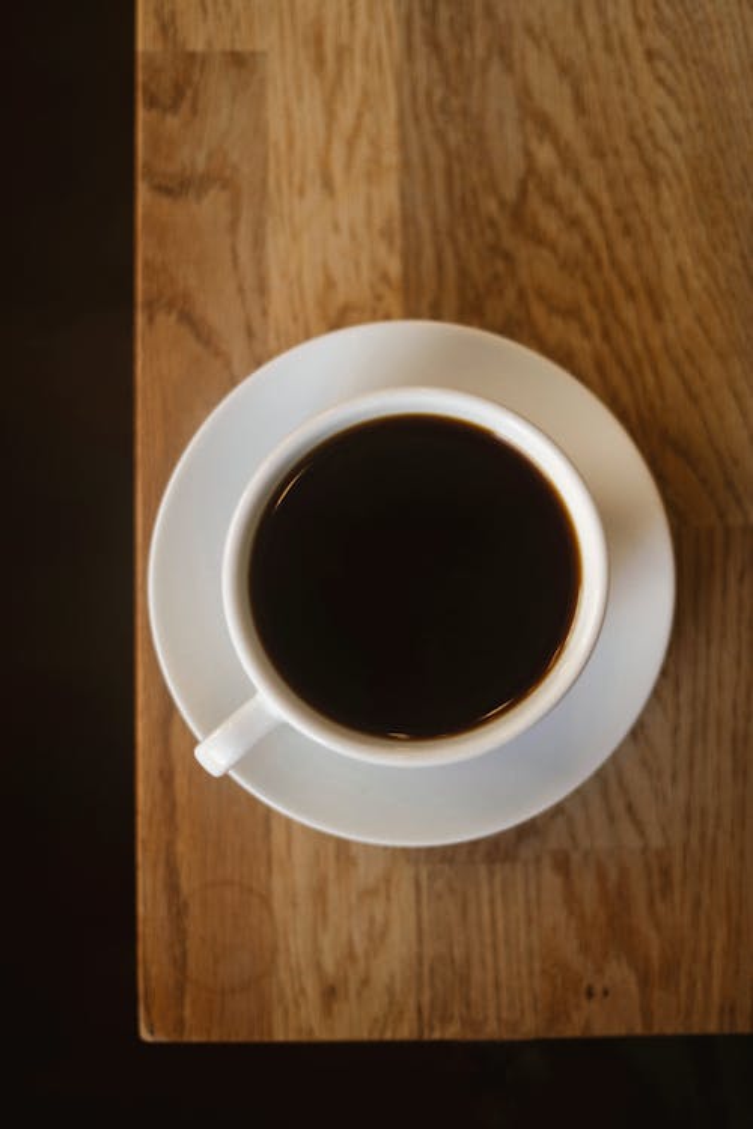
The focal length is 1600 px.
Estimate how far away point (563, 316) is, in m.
0.463
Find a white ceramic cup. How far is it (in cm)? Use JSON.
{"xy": [326, 729], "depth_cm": 40.9}
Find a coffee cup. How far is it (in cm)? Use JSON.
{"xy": [395, 733], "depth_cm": 43.5}
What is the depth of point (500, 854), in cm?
46.0
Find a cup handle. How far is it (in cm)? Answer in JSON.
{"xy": [235, 736], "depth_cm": 40.2}
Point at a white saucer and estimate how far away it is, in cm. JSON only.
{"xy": [420, 788], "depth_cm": 44.6}
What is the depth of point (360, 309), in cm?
46.5
